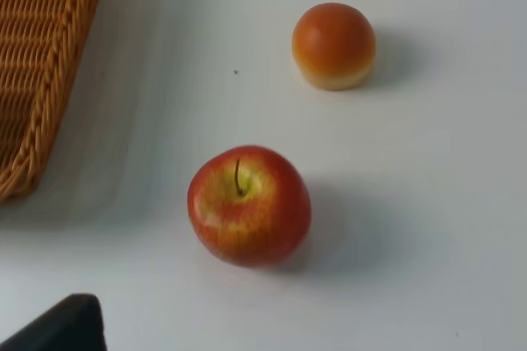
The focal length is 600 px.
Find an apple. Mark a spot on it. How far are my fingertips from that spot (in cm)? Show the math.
Where the fingertips would meet: pixel (341, 311), depth ≈ 12.0 cm
Apple: pixel (247, 197), depth ≈ 38.0 cm
Forward = object depth - fingertip depth = 38.0 - 12.0 = 26.0 cm
Right of the fingertips ≈ -4.9 cm
Down from the fingertips ≈ -0.5 cm
Straight-line distance = √(forward² + right² + down²) = √(26.0² + (-4.9)² + (-0.5)²) = 26.5 cm
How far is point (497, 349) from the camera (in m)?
0.390
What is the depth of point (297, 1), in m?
0.526
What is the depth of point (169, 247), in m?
0.436
